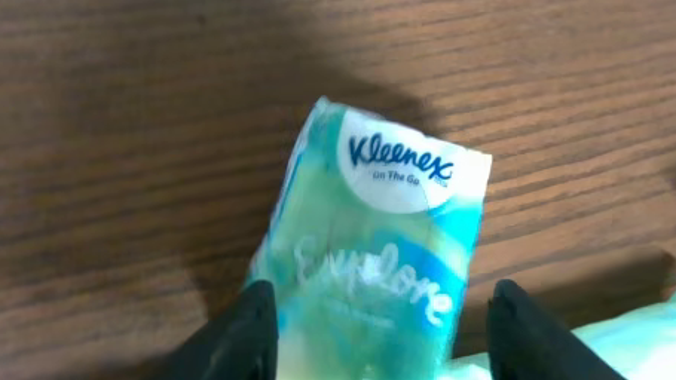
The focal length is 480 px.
How far do the fingertips need to slide left or right to match up with the green wipes pack @ x=363, y=257?
Answer: left 3 mm
After going 10 mm forward, am I still short of the green wipes pack @ x=363, y=257? Reply YES or NO.
Answer: YES
